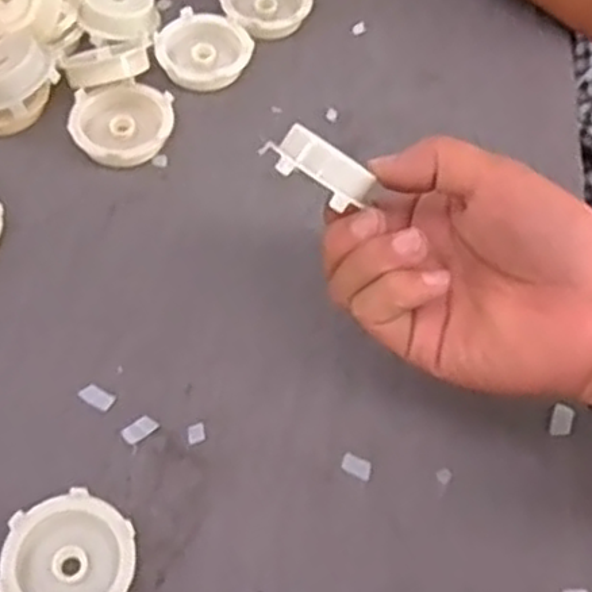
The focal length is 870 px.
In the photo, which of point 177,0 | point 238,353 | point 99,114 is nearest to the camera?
point 238,353

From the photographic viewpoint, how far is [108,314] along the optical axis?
1.430 feet

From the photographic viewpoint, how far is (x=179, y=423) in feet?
1.331

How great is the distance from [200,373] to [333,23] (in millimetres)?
266

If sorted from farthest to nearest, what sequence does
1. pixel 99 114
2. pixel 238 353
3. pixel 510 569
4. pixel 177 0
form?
pixel 177 0 → pixel 99 114 → pixel 238 353 → pixel 510 569

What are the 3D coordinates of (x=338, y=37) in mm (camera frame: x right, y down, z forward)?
(27, -166, 557)

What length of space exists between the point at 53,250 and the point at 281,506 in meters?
0.180

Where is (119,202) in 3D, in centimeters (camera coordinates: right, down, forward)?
(-9.8, -5.2, 47.4)

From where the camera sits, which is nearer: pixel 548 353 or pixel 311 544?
pixel 548 353

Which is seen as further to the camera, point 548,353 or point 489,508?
point 489,508

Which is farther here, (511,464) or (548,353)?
(511,464)

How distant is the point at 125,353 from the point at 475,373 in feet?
0.555

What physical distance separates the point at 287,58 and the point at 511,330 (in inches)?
10.49

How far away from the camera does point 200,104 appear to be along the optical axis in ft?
1.683

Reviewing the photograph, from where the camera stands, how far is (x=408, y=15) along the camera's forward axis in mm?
571

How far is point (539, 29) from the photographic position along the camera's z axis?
0.562 meters

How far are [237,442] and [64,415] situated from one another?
0.273 feet

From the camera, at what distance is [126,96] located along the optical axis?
502 millimetres

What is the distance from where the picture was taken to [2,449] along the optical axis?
0.399 metres

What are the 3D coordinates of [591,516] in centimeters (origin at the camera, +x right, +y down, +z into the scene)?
(13.1, 9.8, 39.7)

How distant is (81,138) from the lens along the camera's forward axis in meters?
0.478

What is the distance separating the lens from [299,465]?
40.0 cm

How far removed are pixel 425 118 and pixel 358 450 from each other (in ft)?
0.704
